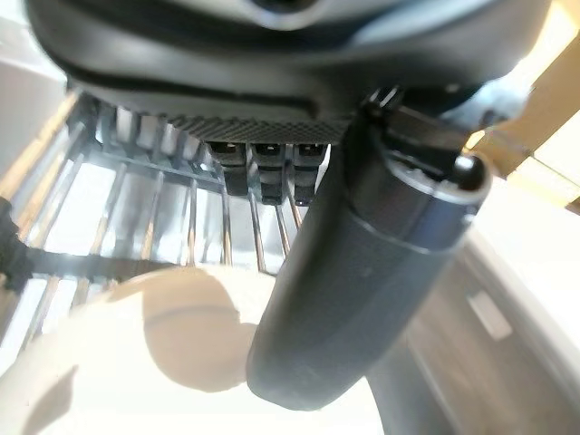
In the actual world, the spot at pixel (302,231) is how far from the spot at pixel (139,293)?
12.1 cm
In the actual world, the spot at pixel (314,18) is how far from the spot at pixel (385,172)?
2.7 cm
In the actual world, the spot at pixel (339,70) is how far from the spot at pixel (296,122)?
1.9 cm
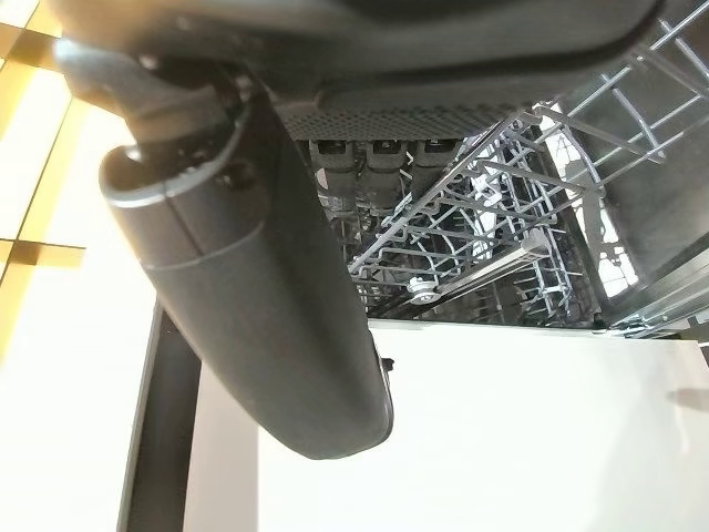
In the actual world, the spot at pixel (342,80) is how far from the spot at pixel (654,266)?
49.3 cm
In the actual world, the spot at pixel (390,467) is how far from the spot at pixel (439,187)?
18.6 cm
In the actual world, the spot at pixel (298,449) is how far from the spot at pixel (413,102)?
8.6 cm
